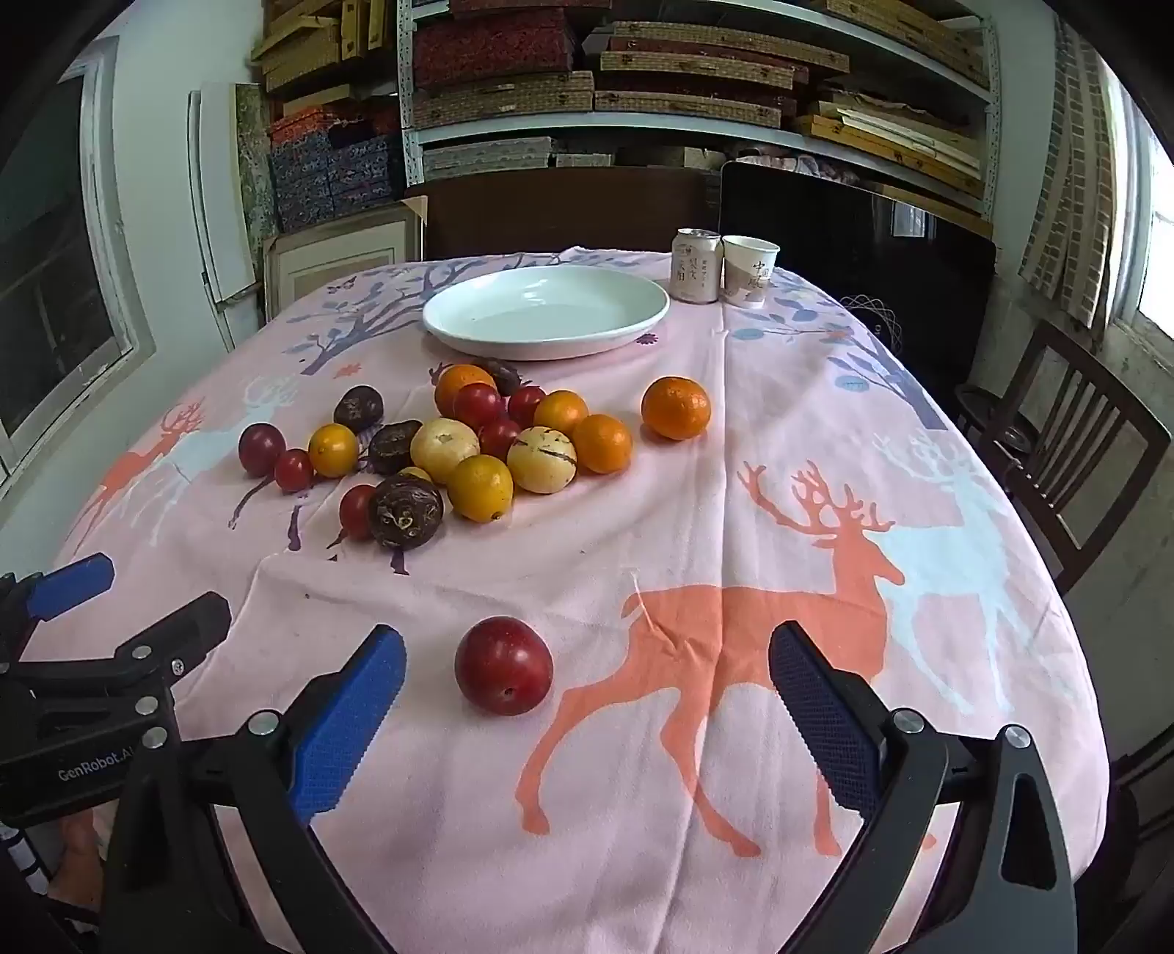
Depth reading at the white plate? [centimetres]
The depth is 46.6 cm.
Grasp planning: width of the orange at <674, 405>? [centimetres]
Around 4.5 cm, I'd say.
